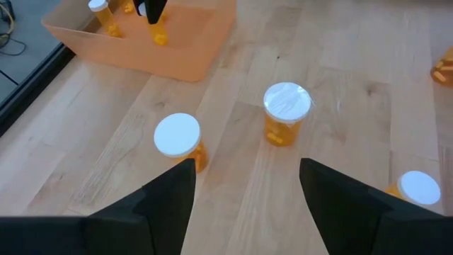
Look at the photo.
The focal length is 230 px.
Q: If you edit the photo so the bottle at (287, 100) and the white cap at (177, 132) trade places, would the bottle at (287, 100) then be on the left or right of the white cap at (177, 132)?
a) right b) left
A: b) left
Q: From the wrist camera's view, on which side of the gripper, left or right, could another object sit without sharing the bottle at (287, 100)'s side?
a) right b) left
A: b) left
